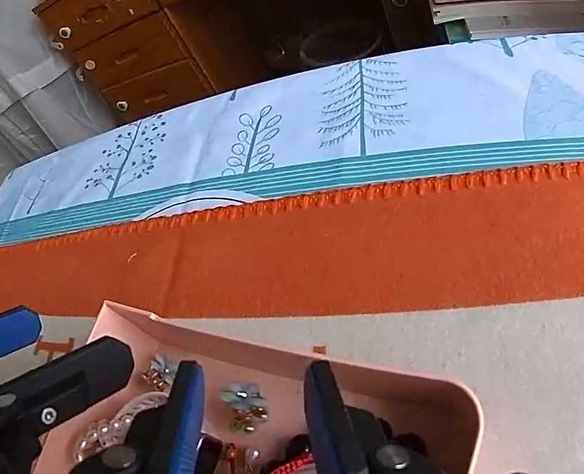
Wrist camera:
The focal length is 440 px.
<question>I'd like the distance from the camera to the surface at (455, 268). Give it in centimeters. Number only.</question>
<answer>20.0</answer>
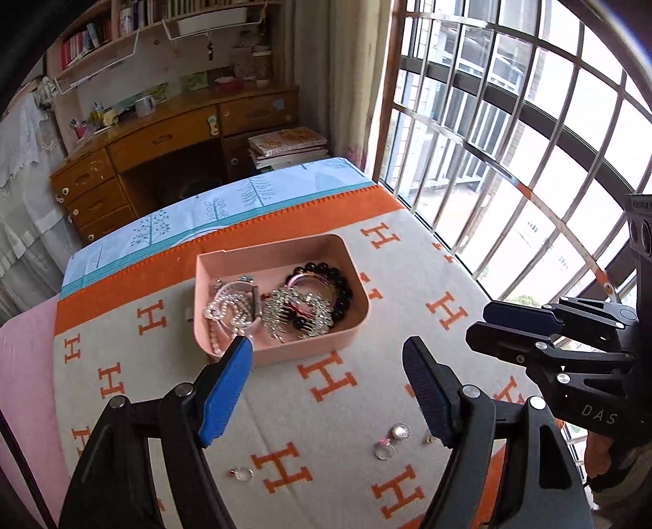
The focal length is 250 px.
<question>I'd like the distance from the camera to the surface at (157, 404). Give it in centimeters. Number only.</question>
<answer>6.4</answer>
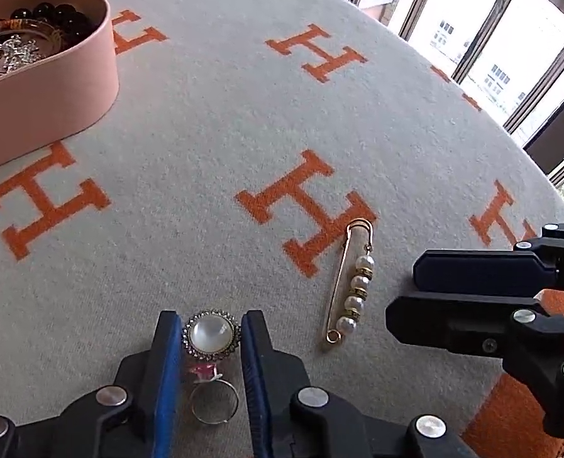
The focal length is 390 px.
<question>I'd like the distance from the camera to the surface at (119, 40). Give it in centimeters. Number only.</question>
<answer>18.8</answer>
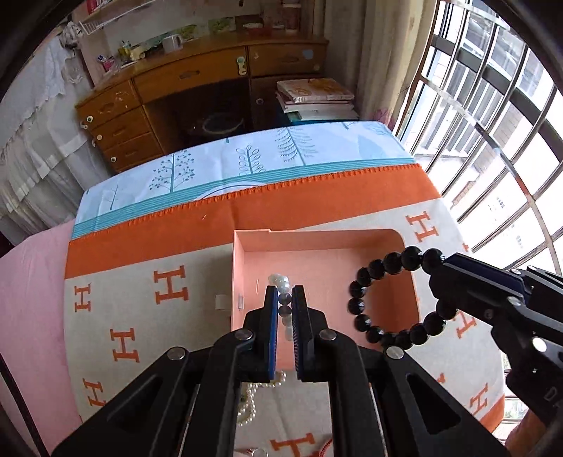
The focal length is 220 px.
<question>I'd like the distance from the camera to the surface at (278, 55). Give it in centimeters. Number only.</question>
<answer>65.2</answer>
